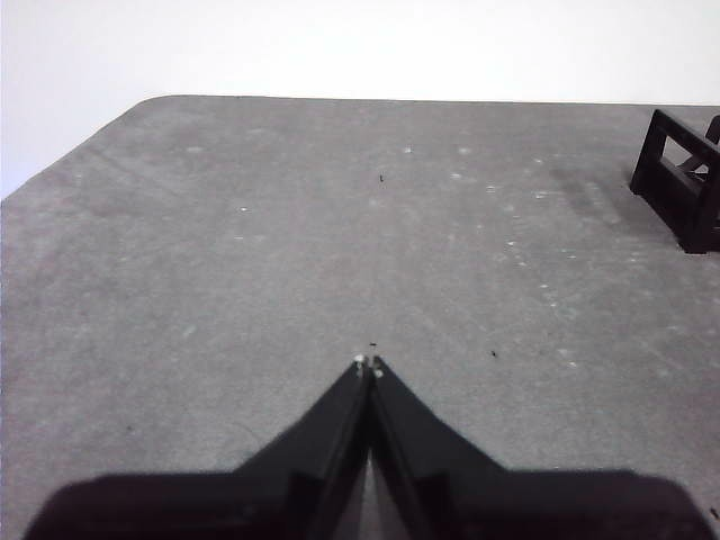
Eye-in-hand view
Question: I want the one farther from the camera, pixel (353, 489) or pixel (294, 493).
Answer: Pixel (353, 489) lies farther out.

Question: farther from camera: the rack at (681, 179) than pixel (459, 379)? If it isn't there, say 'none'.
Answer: Yes.

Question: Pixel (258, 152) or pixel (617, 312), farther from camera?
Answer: Pixel (258, 152), I'd say.

